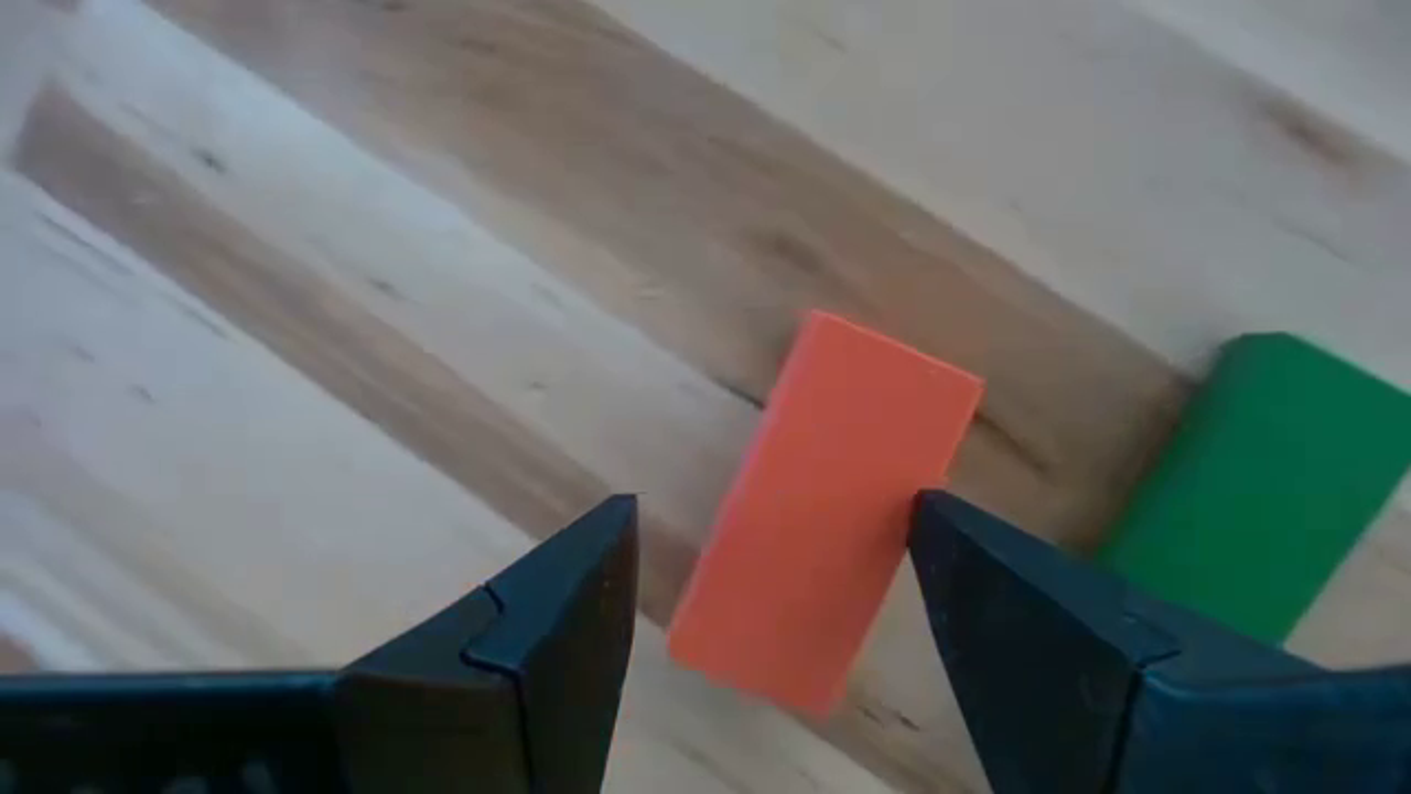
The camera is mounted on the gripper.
Query: Suppose the red-orange bar gets packed so it sits right over the green block at <1262, 495>. In the photo, does the red-orange bar move right or left?
Result: right
Query: Relative to the green block at <1262, 495>, is steering to the right a move away from or toward it?
Result: toward
